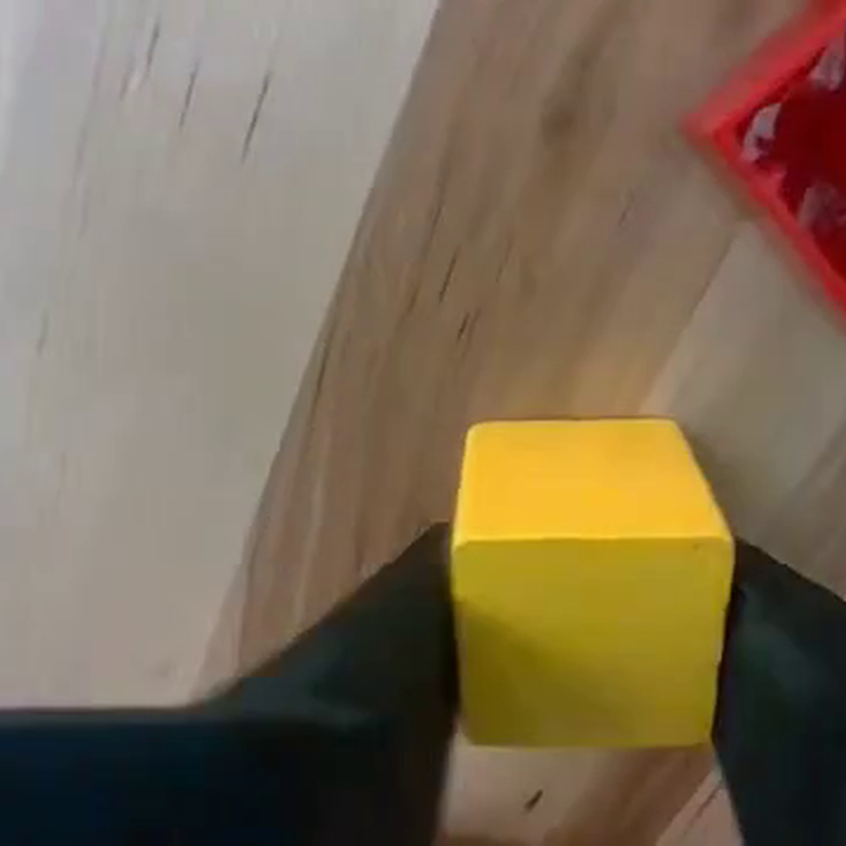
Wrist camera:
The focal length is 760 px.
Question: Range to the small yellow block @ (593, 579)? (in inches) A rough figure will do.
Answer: That's 3in.

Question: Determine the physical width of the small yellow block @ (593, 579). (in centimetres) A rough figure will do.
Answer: Approximately 3cm.

